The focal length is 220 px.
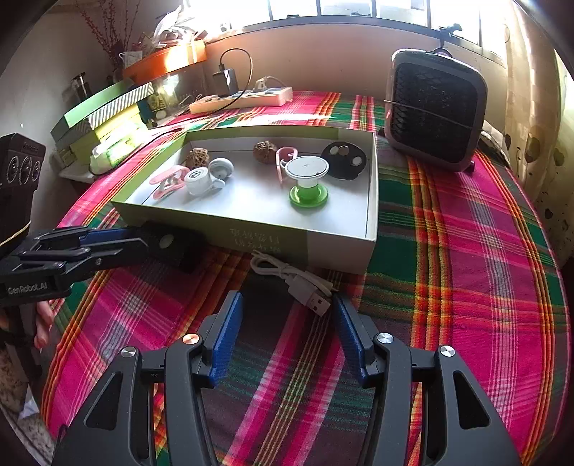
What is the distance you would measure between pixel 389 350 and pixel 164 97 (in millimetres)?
729

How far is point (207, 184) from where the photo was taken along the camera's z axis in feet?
0.674

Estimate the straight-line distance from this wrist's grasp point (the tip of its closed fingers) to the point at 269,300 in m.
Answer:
0.012

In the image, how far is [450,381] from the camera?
0.046 metres

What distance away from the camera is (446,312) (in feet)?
0.358

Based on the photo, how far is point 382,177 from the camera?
0.200m

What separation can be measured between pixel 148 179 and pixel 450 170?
1.155 feet

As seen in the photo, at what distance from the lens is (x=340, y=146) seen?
0.615ft

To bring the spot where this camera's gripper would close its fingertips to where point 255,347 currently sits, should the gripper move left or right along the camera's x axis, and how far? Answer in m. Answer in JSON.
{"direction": "left", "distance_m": 0.018}

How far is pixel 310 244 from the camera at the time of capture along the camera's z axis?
12.5 centimetres

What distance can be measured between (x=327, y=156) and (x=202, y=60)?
61.5 cm

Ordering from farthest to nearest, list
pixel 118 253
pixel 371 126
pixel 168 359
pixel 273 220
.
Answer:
pixel 371 126 → pixel 273 220 → pixel 118 253 → pixel 168 359

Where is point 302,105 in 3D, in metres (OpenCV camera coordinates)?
(0.034, -0.266, 0.375)

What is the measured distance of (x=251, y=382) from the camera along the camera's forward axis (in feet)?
0.336

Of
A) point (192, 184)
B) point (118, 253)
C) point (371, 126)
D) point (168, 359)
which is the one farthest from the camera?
point (371, 126)

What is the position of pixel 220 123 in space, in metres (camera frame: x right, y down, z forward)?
(-0.119, -0.216, 0.352)

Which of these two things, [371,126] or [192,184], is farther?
[371,126]

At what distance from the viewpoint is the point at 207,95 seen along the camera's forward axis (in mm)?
589

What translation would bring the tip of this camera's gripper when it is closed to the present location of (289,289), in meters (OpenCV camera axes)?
(0.001, -0.007, 0.001)

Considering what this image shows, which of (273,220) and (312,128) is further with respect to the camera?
(312,128)

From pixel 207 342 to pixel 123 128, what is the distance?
1.674ft

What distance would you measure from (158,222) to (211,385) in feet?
0.472

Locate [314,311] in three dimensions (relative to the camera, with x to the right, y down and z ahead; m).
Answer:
(0.017, 0.041, 0.123)

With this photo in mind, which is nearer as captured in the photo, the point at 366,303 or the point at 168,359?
the point at 168,359

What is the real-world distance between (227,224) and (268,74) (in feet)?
1.943

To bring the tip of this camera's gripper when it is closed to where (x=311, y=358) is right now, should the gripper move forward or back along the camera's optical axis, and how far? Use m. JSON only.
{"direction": "back", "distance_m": 0.021}

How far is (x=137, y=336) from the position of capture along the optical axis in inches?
4.79
